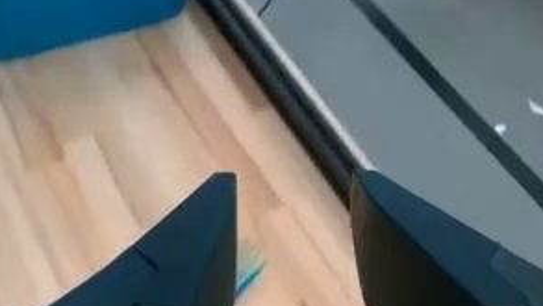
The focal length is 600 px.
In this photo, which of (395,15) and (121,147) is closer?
(121,147)

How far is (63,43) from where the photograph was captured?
1.467 ft

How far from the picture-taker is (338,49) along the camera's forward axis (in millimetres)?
1768

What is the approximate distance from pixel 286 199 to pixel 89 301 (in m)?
0.36

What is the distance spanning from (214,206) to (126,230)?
0.994 ft

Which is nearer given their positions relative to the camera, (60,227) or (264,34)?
(60,227)

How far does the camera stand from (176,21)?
0.49 meters

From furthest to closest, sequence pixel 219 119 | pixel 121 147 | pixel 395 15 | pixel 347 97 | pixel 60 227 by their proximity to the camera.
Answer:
pixel 395 15
pixel 347 97
pixel 219 119
pixel 121 147
pixel 60 227

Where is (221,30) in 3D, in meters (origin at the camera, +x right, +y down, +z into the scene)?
(-0.043, -0.103, 0.496)

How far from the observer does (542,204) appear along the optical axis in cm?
159.5

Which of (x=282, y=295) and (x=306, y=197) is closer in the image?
(x=282, y=295)

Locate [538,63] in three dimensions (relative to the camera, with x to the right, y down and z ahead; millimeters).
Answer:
(846, -286, 1928)

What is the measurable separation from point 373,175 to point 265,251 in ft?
0.96

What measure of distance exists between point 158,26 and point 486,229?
48.45 inches

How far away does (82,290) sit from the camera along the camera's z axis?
65 millimetres

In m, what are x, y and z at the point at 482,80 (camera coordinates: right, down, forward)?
(0.632, -0.221, 1.823)

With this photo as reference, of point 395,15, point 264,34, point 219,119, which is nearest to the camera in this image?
point 219,119

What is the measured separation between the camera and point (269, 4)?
1.82 m

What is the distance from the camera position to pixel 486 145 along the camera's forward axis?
1672mm

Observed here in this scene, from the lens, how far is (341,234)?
0.41m

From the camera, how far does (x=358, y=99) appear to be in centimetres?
166.3

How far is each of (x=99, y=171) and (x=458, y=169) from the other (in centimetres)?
134.6

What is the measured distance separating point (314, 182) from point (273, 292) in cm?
8.8
